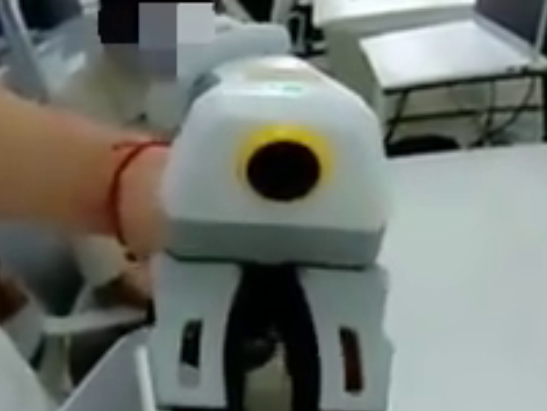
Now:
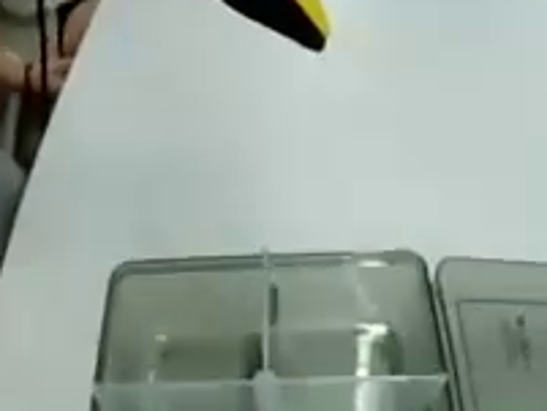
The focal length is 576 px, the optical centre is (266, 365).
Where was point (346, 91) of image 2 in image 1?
[514, 376]
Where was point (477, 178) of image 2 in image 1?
out of view
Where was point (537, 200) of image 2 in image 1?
out of view
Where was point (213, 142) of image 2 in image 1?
out of view
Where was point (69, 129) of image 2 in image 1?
out of view
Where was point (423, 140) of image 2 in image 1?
out of view
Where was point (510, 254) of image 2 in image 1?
out of view
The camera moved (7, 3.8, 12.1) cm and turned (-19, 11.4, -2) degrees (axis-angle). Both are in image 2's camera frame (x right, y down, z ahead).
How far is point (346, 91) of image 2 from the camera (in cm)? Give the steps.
In image 1: (514, 376)
Lens distortion: too large to triangulate
Depth by eye ≈ 31.9 cm
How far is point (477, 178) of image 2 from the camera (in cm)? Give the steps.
In image 1: out of view, so can't triangulate
Depth by eye ≈ 28.0 cm
